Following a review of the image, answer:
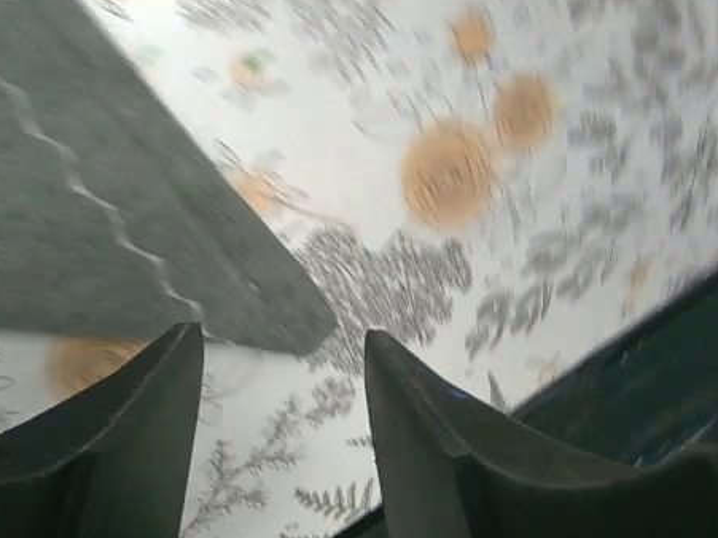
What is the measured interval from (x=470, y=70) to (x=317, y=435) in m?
0.155

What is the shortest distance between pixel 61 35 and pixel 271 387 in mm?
142

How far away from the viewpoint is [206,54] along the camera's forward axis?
0.675ft

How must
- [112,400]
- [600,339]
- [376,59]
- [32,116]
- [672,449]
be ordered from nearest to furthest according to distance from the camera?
[112,400] < [32,116] < [376,59] < [600,339] < [672,449]

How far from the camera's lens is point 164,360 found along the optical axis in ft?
0.373

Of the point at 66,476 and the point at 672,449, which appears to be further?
the point at 672,449

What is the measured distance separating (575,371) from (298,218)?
15.2 cm

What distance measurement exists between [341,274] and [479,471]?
0.174m

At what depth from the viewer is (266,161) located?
0.221 m

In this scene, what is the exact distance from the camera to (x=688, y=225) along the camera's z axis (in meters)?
0.307

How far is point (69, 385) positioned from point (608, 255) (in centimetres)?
23.2

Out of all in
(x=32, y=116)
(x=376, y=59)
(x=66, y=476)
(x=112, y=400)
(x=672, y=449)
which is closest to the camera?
(x=66, y=476)

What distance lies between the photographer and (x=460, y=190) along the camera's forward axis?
0.255 meters

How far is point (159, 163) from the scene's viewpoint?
202mm

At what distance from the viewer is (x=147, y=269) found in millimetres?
202

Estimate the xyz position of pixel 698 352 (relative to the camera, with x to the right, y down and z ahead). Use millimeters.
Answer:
(165, 41, 324)

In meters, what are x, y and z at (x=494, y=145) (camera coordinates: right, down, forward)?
(0.053, -0.049, 0.257)

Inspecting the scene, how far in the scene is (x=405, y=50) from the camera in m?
0.234

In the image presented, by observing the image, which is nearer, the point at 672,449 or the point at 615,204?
the point at 615,204

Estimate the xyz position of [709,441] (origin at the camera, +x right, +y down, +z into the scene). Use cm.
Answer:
(17.8, 8.8, 34.0)

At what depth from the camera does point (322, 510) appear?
0.255 m

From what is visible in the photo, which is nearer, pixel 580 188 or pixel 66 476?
pixel 66 476
